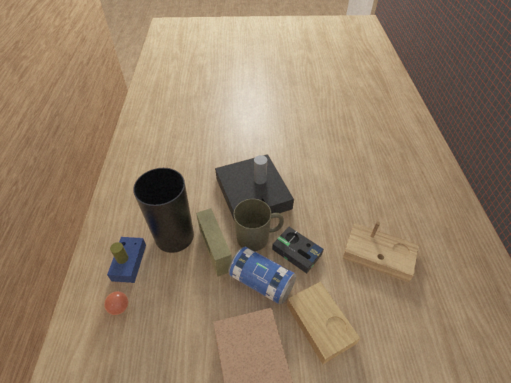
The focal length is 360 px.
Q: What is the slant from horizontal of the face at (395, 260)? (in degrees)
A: 1 deg
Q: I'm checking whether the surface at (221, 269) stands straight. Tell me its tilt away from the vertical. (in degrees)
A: 0 deg
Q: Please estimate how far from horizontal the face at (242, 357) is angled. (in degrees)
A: 0 deg
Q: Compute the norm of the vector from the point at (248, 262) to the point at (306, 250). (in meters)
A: 0.138 metres
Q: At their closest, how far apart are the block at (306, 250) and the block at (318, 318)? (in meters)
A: 0.039 metres
